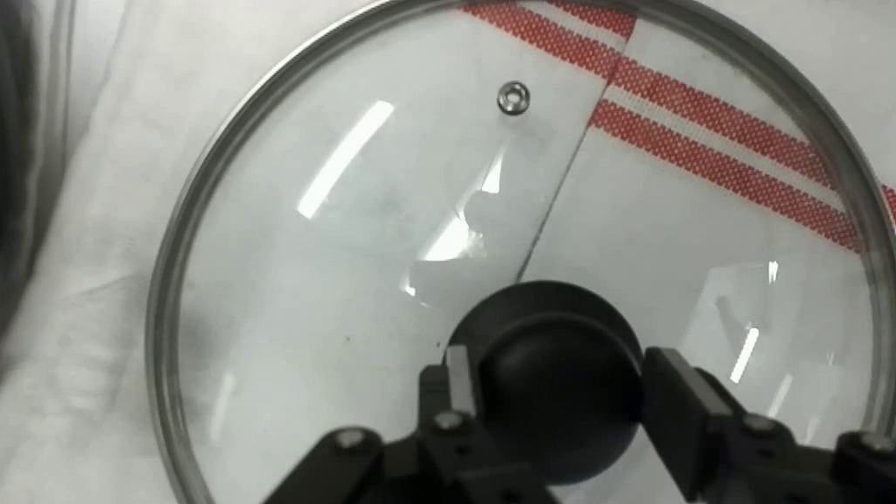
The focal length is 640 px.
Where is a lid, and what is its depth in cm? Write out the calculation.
Location: (480, 147)
Edge pixels: (152, 300), (874, 179)
Size in the image = √((874 − 152)² + (300 − 179)²) = 732 px
Physical size ≈ 23.3 cm
Distance from the camera = focal length × physical size ÷ size in the image = 640 × 23.3 ÷ 732 = 20.4 cm
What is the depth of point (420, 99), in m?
0.203
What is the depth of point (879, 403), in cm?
21.1
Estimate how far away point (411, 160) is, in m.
0.205
